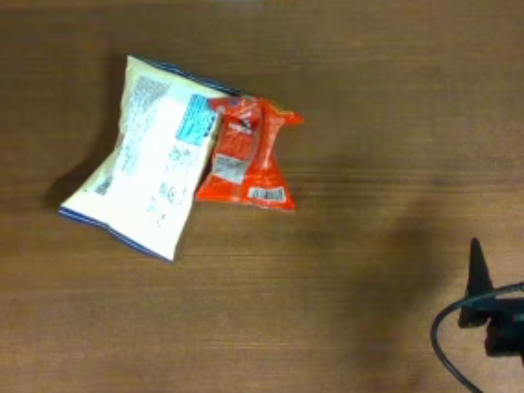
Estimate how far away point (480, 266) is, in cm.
74.4
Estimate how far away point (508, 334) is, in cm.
71.1
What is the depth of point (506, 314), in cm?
70.3
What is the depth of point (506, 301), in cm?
70.9
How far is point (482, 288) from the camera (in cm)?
72.0
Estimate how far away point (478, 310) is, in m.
0.719
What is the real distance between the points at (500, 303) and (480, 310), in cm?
1.9
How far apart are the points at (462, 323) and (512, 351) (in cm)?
4.8
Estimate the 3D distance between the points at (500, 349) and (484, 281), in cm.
6.4
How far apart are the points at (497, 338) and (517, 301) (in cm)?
3.7
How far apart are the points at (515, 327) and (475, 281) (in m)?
0.052
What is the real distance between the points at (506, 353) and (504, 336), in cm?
3.8
